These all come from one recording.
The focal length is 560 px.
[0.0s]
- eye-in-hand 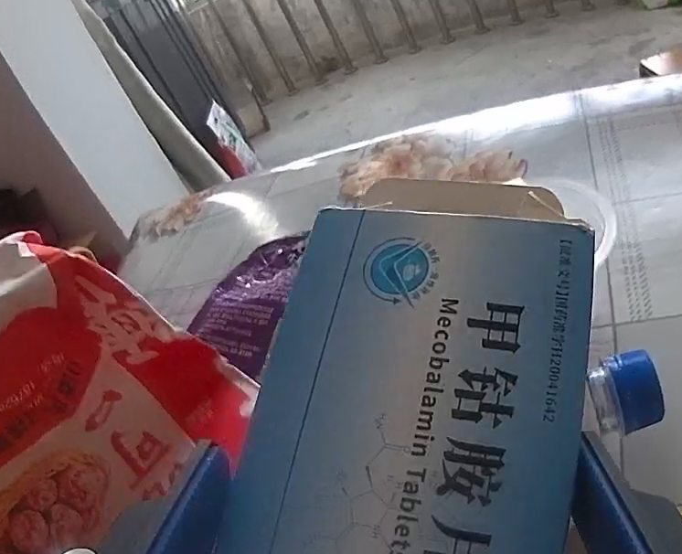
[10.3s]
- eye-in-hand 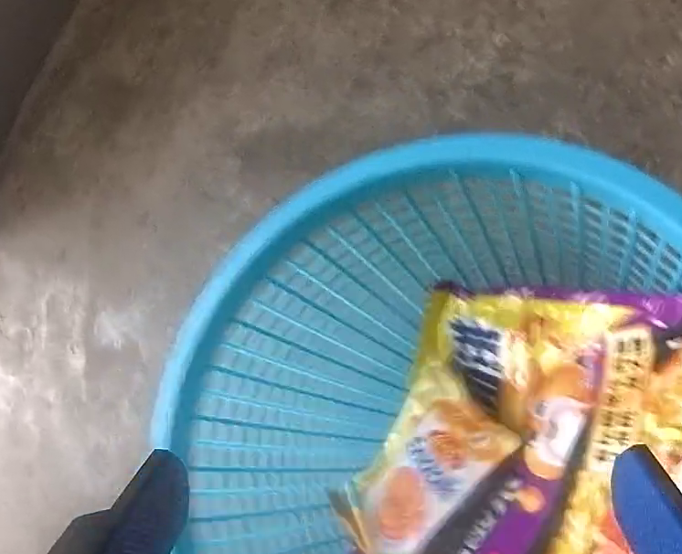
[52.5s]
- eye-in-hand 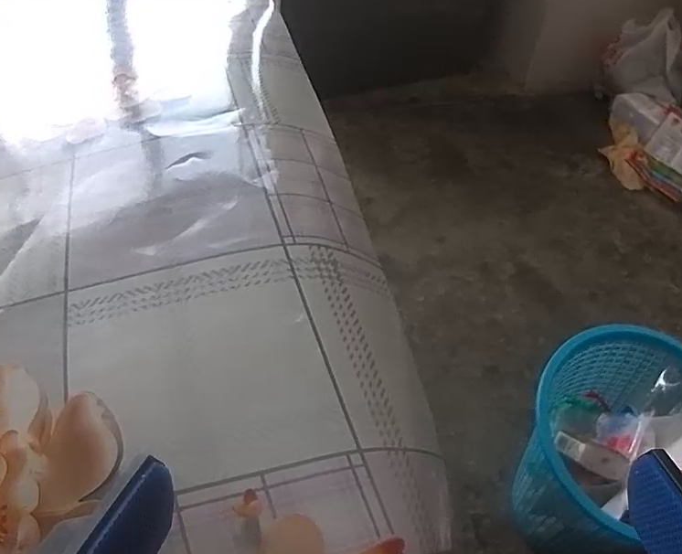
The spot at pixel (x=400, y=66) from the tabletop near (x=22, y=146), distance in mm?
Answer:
Roughly 1126 mm in a straight line.
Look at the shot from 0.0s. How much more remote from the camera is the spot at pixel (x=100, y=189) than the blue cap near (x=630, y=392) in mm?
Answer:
1027 mm.
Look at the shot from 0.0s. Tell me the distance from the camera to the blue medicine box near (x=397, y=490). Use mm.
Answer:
111 mm from the camera.
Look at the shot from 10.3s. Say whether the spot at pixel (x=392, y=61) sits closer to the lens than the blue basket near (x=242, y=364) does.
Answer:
no
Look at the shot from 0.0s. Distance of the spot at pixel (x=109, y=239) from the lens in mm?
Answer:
Depth: 1269 mm.
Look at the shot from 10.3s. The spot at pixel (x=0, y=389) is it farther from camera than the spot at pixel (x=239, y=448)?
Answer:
yes
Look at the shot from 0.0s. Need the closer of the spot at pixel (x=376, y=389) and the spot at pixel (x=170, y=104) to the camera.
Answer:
The nearer one is the spot at pixel (x=376, y=389).
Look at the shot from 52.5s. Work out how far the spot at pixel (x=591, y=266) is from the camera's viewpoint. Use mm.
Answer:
Somewhere near 936 mm.
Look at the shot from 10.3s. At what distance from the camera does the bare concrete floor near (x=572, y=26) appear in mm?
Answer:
Somewhere near 455 mm.
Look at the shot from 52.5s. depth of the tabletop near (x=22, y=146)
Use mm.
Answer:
Close to 291 mm.
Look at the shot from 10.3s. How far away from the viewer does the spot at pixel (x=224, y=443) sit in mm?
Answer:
Maybe 237 mm.
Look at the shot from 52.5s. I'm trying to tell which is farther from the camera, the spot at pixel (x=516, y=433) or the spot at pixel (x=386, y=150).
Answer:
Farther: the spot at pixel (x=386, y=150)
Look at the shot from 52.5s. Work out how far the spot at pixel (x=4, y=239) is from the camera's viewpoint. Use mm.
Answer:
It's 239 mm away.
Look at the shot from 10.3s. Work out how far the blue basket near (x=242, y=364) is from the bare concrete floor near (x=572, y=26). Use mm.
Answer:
Around 427 mm.
